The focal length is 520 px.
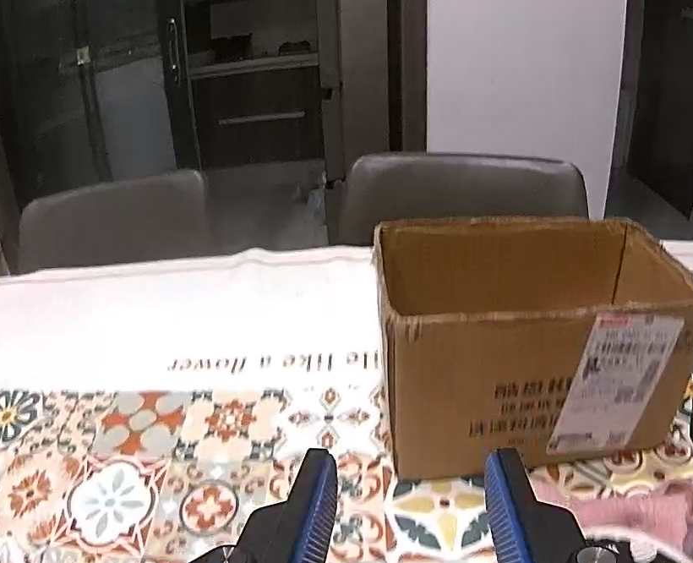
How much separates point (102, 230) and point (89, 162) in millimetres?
1062

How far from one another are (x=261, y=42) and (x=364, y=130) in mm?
2212

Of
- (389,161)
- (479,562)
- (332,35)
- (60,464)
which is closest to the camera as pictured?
(479,562)

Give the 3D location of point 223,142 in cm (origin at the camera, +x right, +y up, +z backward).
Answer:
(-84.2, 94.3, -337.4)

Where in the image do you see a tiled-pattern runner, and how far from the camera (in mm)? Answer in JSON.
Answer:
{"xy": [79, 484], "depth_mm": 385}

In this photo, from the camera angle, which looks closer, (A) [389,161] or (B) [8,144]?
(A) [389,161]

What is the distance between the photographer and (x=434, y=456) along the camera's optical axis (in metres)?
0.354

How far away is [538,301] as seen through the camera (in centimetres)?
45.3

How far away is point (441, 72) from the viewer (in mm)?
1357

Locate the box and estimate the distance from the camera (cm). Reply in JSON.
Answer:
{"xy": [544, 349], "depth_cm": 30.6}

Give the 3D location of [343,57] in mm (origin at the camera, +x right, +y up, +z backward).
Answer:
(-25, 713, -1553)

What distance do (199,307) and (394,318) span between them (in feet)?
1.276

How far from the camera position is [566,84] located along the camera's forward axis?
4.386 feet

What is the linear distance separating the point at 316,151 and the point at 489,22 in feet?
7.127

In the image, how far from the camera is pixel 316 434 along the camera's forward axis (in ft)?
1.403

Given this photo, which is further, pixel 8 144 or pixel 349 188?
pixel 8 144

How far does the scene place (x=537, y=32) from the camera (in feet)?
4.173

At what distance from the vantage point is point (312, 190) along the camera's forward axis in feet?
9.957

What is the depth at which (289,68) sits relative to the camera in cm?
315.3
